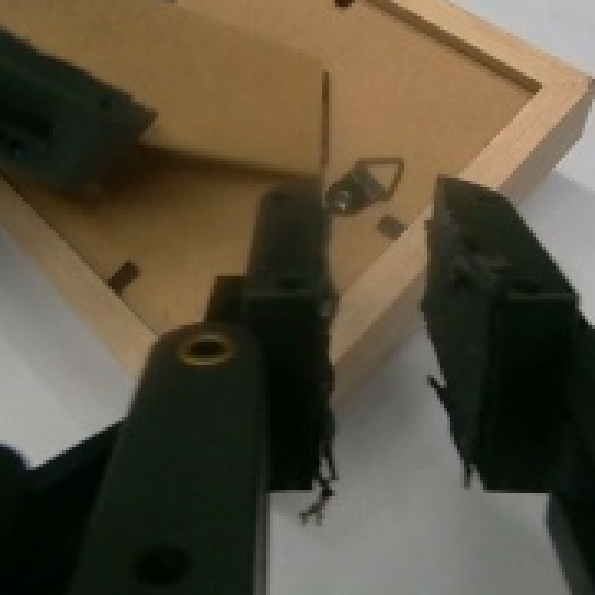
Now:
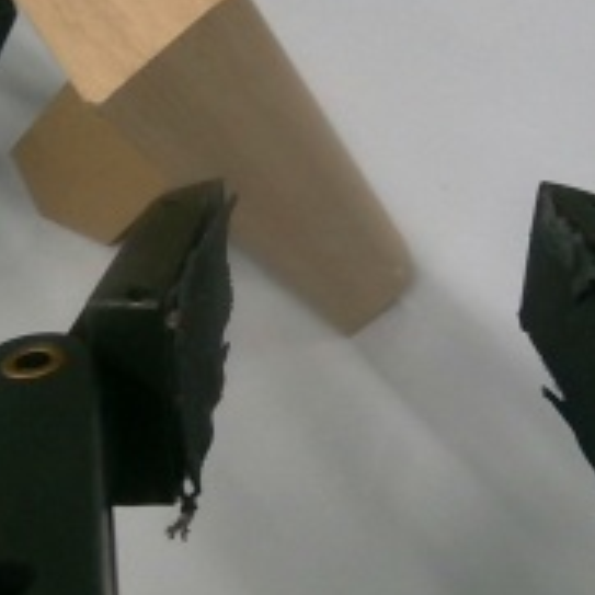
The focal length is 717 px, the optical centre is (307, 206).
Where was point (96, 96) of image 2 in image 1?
moved
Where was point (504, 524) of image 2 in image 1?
out of view
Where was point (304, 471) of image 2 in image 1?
out of view
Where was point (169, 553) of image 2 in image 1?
out of view
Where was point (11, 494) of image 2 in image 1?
on the gripper
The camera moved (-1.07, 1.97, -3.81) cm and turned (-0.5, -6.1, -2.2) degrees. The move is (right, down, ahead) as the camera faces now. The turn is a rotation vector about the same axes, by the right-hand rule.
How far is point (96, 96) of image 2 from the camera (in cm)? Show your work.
Same point in image 1: it moved, so can't triangulate
Estimated depth ~ 10.4 cm
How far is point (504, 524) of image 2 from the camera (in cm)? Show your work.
Same point in image 1: out of view, so can't triangulate
Estimated depth ~ 16.8 cm
